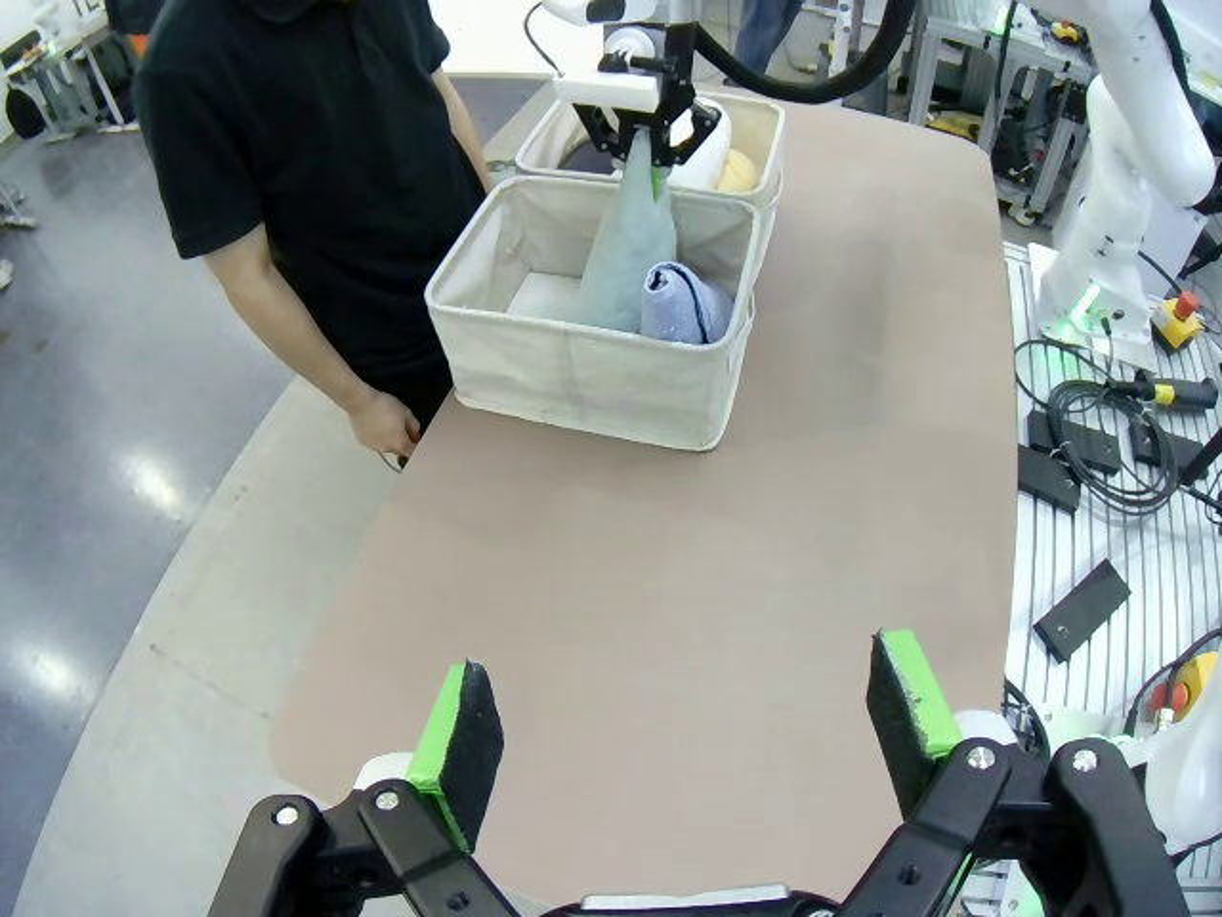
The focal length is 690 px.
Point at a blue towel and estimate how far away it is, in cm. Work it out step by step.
Pixel: (684, 310)
Edges: (682, 340), (692, 272)
Span in pixels = sqrt((692 - 682)^2 + (340 - 272)^2) = 69 px
Physical span: about 5.7 cm
Distance from the camera = focal length * physical span / span in pixels = 690 * 5.7 / 69 = 57.0 cm
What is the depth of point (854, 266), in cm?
79.7
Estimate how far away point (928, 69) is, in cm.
182.5
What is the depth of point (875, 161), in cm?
93.1
